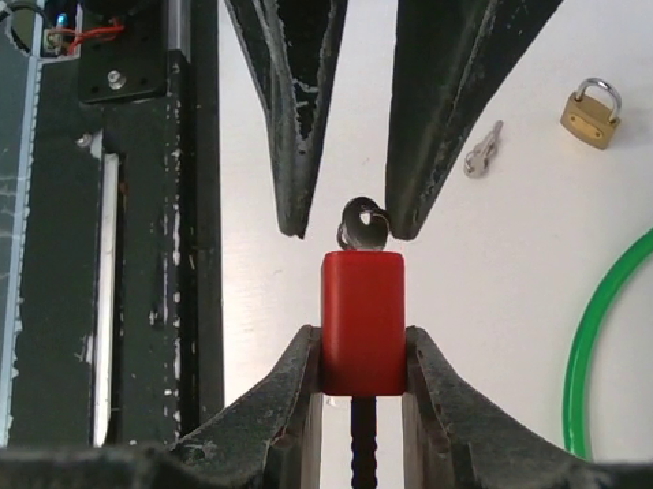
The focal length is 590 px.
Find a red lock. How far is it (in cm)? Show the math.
Pixel: (365, 361)
Endpoints: (363, 250), (363, 396)
Size in pixels = 396 - 250 = 146 px
Actual size ≈ 3.0 cm
Depth = focal length × actual size / size in pixels = 590 × 3.0 / 146 = 12.1 cm
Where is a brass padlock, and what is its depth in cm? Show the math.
Pixel: (590, 119)
Endpoints: (568, 98), (618, 123)
Size in pixels = √((618 - 568)² + (123 - 98)²) = 56 px
Actual size ≈ 3.6 cm
Depth = focal length × actual size / size in pixels = 590 × 3.6 / 56 = 37.9 cm
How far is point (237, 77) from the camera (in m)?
0.460
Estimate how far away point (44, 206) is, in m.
0.438
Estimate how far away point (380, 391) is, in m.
0.120
